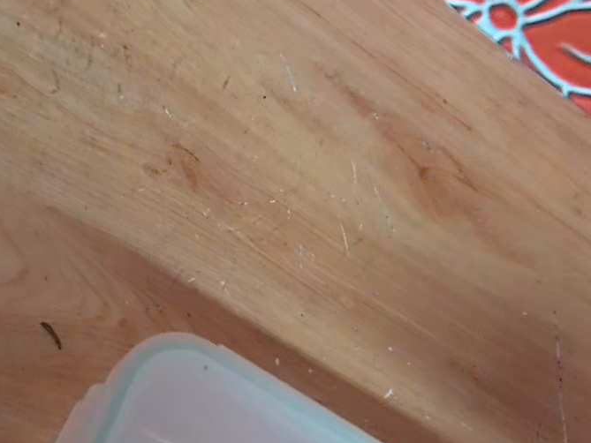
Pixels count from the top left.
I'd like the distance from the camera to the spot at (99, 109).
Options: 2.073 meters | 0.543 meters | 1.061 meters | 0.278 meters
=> 0.278 meters
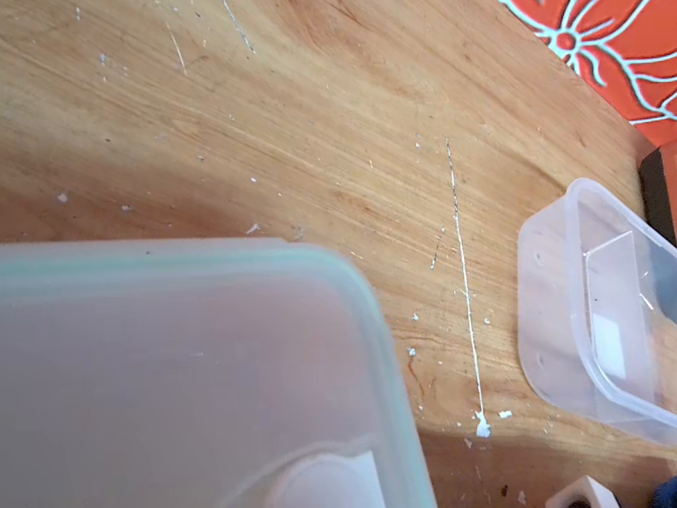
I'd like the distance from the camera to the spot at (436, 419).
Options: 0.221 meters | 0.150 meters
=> 0.221 meters
